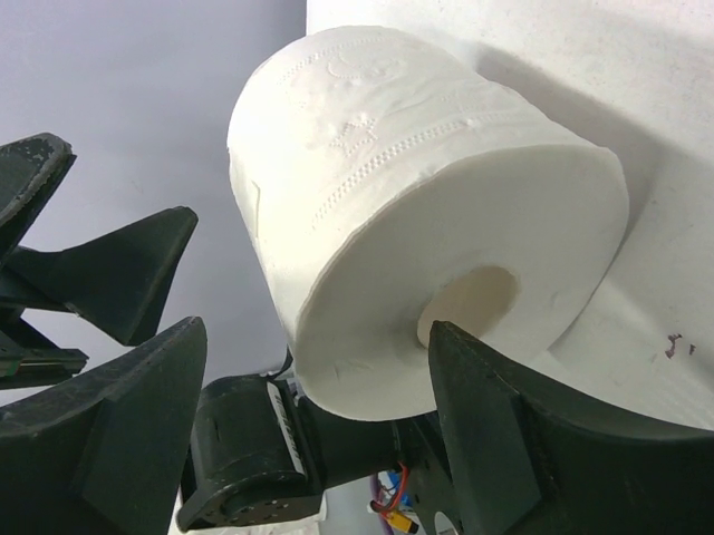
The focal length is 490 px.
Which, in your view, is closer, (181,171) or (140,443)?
(140,443)

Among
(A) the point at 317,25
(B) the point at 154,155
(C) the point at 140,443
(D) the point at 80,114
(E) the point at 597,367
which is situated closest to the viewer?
(C) the point at 140,443

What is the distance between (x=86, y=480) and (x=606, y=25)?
17.4cm

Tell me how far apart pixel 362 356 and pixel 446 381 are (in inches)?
0.93

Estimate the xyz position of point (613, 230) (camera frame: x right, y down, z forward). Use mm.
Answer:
(74, -11, 143)

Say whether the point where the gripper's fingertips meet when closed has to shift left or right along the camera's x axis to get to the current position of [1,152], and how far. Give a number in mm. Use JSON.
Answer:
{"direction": "left", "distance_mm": 105}

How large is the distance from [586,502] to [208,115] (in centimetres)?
45.9

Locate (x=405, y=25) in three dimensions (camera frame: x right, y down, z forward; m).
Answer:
(0.025, -0.126, 0.251)

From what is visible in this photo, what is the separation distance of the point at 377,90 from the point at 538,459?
0.328 ft

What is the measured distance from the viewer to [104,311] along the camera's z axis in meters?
0.242

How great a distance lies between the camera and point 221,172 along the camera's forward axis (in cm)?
49.1

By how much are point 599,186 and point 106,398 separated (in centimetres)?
12.3

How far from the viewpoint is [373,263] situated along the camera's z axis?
114 mm

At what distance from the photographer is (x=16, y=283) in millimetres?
242

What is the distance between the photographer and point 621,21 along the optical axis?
0.469 feet

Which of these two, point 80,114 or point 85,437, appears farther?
point 80,114

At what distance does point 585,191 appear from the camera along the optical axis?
0.126 metres

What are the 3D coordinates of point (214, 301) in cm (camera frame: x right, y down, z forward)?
(-17.4, 4.2, 58.4)

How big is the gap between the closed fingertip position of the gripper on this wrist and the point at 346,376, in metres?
0.019

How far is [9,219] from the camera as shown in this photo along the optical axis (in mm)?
146

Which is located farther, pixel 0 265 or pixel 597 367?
pixel 597 367

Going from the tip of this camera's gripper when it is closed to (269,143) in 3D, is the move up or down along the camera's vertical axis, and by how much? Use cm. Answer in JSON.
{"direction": "up", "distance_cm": 5.6}

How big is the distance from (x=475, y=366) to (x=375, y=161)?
2.03 inches

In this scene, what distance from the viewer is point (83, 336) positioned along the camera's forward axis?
1.734 ft

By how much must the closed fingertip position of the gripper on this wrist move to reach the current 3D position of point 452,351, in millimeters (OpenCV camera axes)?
(36, 3, -26)

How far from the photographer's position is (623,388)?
16.5 centimetres

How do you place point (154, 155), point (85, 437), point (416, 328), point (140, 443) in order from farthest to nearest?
point (154, 155) → point (416, 328) → point (140, 443) → point (85, 437)
